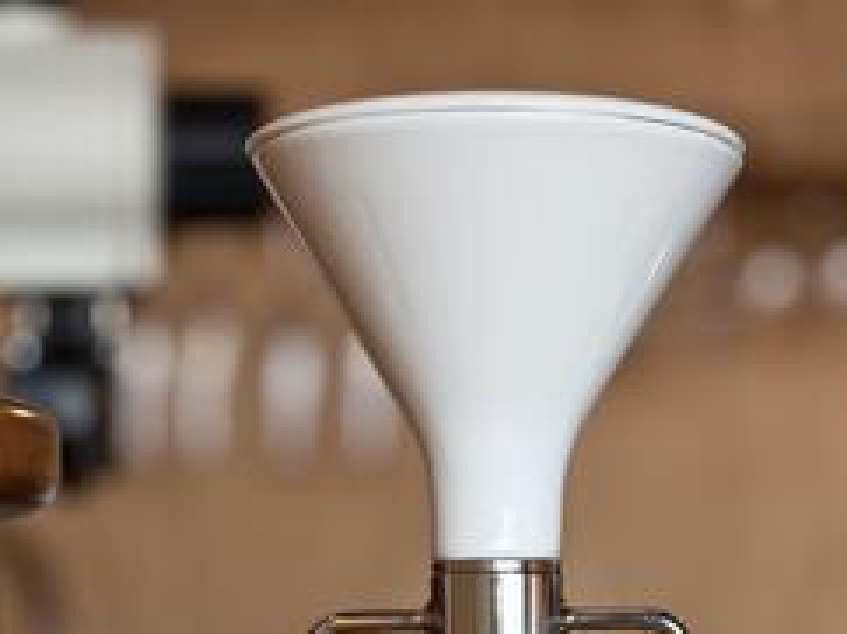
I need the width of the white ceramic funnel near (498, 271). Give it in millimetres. Approx. 100 mm
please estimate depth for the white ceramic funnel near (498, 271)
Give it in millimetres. Approx. 1020 mm
